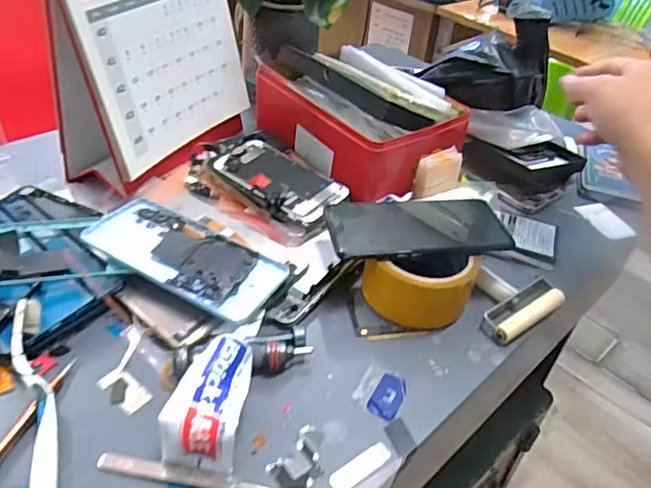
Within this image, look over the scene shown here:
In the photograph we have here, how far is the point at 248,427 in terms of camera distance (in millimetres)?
372

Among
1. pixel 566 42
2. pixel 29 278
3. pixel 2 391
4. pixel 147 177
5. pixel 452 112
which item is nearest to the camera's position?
pixel 2 391

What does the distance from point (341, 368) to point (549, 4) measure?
1054 mm

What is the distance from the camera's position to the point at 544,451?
121.2 centimetres

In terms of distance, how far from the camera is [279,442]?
1.202 ft

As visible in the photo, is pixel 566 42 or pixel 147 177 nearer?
pixel 147 177

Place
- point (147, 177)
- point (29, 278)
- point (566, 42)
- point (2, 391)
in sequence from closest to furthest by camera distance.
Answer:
point (2, 391) < point (29, 278) < point (147, 177) < point (566, 42)

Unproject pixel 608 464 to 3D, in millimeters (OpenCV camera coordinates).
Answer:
(619, 481, 1191)

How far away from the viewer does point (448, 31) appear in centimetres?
133.0

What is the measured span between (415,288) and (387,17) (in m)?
1.143

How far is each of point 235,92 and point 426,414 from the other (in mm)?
430

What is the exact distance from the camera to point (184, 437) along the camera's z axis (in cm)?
32.5

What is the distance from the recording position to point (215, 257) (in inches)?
17.75

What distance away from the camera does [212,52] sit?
23.38 inches

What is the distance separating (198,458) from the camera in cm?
34.5

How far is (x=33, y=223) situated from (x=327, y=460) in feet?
1.068

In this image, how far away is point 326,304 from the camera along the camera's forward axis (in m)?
0.469

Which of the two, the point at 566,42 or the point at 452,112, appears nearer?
the point at 452,112

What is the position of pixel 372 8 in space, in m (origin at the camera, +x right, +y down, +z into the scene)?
(0.121, -0.610, 1.412)

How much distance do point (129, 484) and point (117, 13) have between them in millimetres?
387

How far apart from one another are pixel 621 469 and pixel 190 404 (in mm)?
1180

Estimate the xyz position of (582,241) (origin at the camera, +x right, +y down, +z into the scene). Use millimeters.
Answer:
(282, -3, 598)

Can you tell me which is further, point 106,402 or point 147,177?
point 147,177
